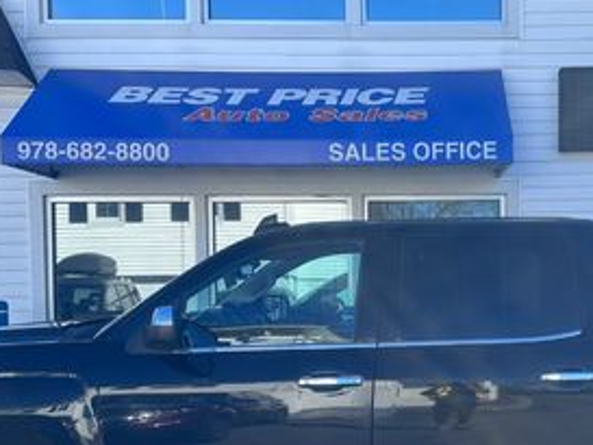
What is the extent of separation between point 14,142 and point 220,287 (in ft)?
15.8

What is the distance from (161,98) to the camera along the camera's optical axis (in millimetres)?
10314

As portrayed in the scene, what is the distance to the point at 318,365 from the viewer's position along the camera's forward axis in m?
5.08

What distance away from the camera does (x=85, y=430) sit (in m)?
5.21

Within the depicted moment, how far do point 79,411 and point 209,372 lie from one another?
62cm

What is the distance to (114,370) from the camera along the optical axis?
5.21 metres

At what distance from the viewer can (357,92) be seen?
10.3 metres

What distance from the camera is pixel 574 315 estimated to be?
5.05 m

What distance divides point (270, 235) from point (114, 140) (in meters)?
4.59

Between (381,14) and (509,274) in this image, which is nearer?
(509,274)

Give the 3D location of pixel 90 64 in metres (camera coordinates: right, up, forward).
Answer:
(-1.90, 1.47, 11.01)

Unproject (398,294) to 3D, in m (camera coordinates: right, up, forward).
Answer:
(0.47, -0.33, 5.23)

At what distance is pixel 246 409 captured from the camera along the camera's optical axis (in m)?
5.10

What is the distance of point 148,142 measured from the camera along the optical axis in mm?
9678

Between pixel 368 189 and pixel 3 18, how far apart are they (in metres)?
3.64

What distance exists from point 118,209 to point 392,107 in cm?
281

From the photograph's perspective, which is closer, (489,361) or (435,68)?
(489,361)

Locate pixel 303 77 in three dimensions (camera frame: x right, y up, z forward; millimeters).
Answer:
(71, 1339, 10624)

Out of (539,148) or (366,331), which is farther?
(539,148)

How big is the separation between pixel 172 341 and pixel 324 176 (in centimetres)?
566

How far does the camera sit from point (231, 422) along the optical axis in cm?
511
